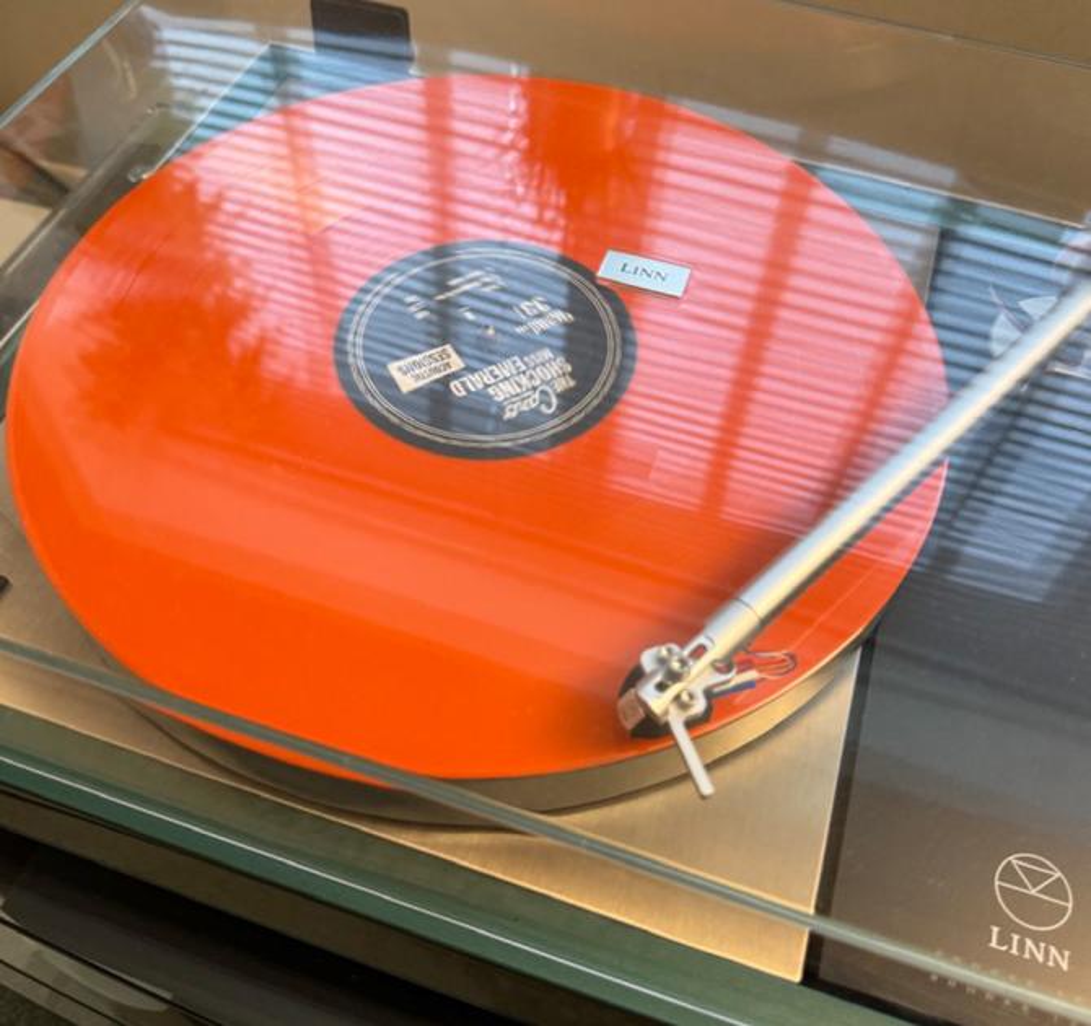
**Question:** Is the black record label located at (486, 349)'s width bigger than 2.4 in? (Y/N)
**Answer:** Y

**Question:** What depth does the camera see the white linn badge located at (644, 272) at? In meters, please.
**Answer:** Approximately 0.647 m

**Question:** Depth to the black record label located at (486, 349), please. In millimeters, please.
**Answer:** Approximately 620 mm

